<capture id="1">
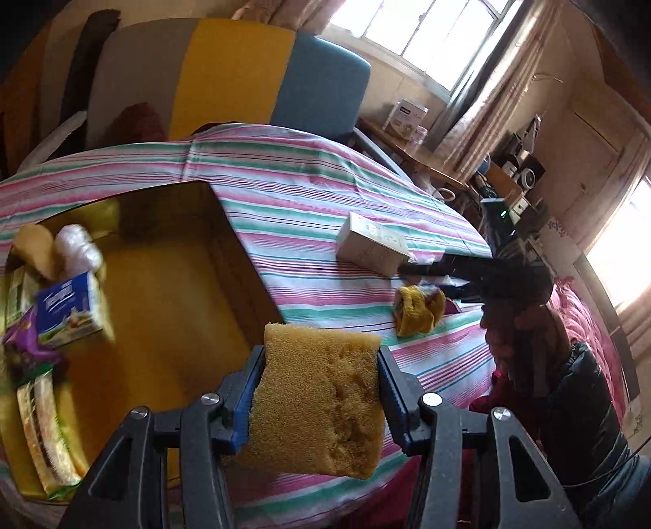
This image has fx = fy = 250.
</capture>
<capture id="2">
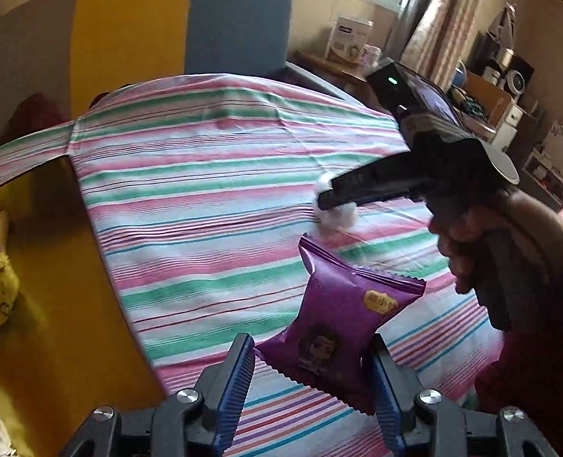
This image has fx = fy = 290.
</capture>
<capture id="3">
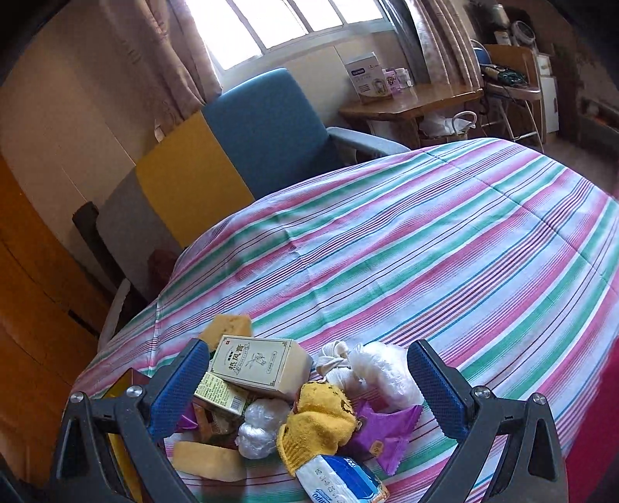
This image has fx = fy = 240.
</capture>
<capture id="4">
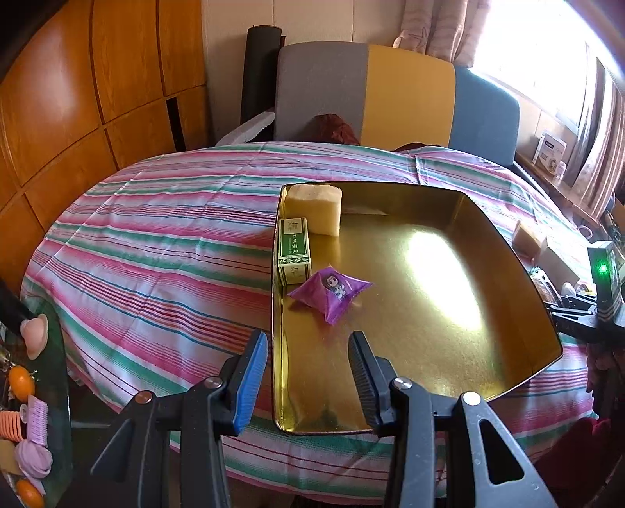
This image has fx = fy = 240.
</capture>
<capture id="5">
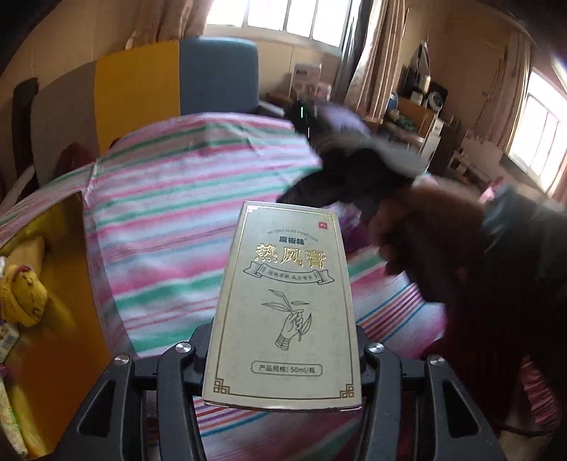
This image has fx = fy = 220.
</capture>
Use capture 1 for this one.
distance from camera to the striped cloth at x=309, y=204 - 41 cm
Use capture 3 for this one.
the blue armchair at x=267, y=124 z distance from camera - 75 cm
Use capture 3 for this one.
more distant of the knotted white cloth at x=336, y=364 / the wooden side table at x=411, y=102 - the wooden side table
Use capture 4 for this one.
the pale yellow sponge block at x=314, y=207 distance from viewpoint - 25 cm
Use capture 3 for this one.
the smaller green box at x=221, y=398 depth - 20 cm
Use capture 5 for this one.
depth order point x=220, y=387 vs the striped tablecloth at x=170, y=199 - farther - the striped tablecloth at x=170, y=199
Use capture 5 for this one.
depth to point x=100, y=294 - 16 cm
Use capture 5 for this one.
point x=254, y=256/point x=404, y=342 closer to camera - point x=254, y=256
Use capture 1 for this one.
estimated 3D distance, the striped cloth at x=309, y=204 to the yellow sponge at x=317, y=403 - 36 cm
